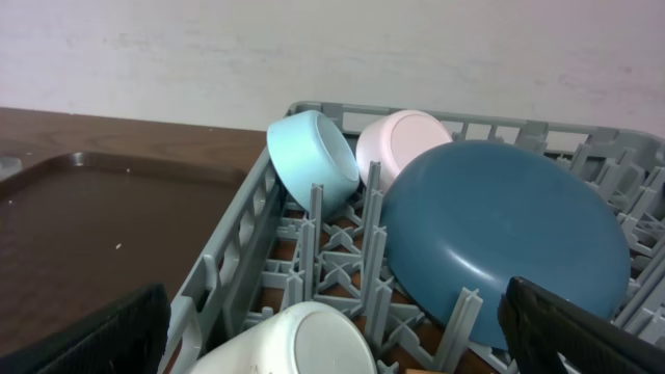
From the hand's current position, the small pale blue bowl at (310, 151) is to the left.
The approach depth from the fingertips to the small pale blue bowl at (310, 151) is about 0.234 m.
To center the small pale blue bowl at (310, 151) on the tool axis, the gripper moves 0.020 m to the left and 0.033 m down.
